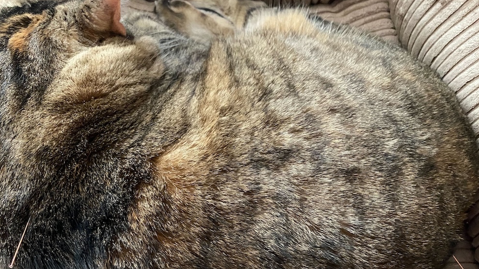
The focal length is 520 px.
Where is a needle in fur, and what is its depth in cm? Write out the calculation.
Pixel: (19, 245)
Edge pixels: (10, 268), (28, 219)
Span in pixels = √((28 − 10)² + (268 − 219)²) = 52 px
Actual span ≈ 3.5 cm
Distance from the camera = focal length × actual span ÷ span in pixels = 520 × 3.5 ÷ 52 = 35.0 cm
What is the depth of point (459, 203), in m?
0.36
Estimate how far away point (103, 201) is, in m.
0.34
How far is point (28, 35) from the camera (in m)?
0.38
